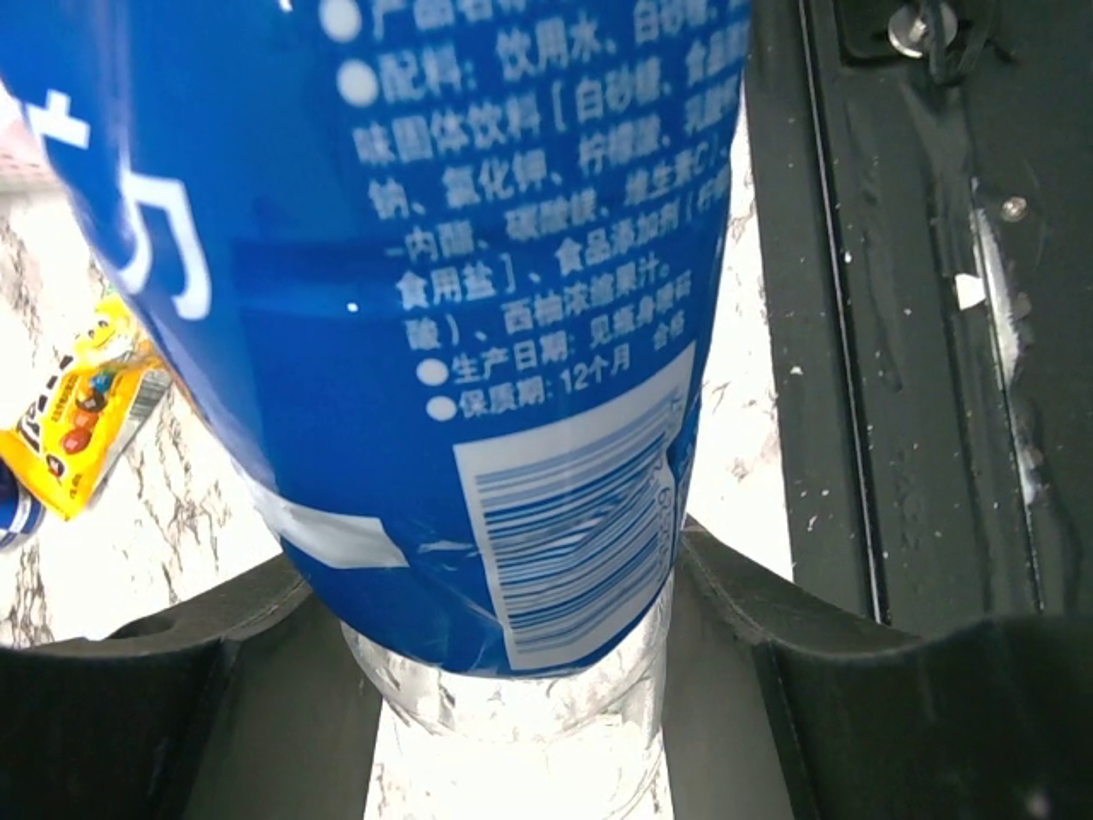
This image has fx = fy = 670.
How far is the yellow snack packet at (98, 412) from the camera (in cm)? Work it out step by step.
True size: about 4.7 cm
Endpoints: (50, 376), (131, 438)
Size in the image = sqrt((131 - 50)^2 + (438 - 376)^2) = 102 px
Distance from the camera = focal length * true size / size in the image = 670 * 4.7 / 102 = 30.9 cm
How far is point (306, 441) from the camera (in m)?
0.061
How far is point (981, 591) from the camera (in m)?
0.285
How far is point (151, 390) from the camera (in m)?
0.341
